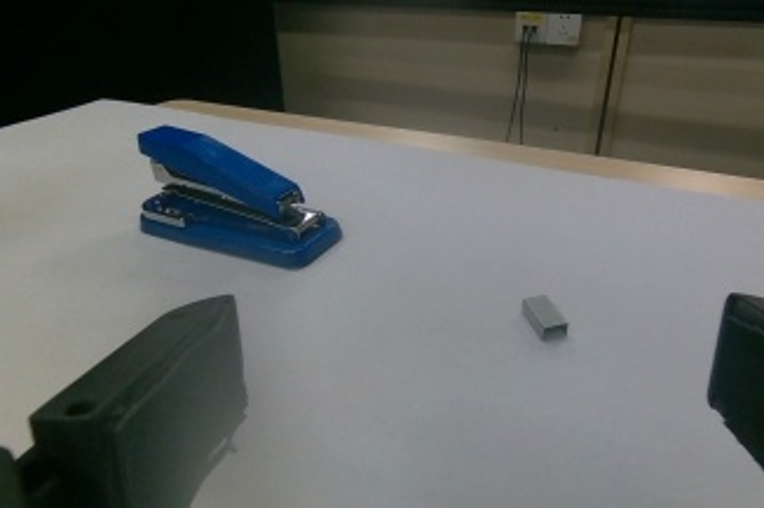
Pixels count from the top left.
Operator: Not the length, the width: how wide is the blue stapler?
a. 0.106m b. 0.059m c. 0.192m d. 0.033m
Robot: b
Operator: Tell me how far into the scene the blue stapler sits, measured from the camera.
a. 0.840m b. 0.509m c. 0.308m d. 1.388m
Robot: c
